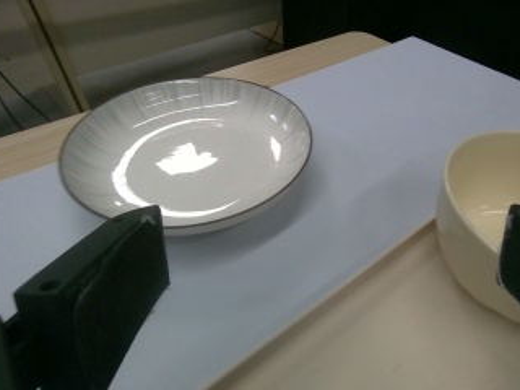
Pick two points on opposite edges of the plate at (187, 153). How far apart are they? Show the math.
True span ~ 17.1 cm
Edges: (60, 156), (307, 156)
Span in the image = 307 - 60 = 247 px
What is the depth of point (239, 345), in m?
0.188
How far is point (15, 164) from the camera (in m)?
0.312
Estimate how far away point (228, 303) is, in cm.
20.4
